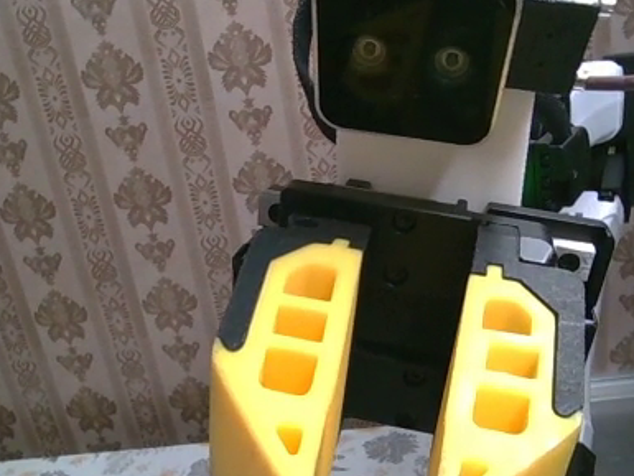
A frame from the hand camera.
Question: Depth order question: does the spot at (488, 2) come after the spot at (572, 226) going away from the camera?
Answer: no

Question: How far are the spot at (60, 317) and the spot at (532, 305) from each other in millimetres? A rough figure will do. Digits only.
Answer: 772

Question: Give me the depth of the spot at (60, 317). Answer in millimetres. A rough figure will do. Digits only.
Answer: 812

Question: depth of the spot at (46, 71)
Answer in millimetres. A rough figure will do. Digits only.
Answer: 720

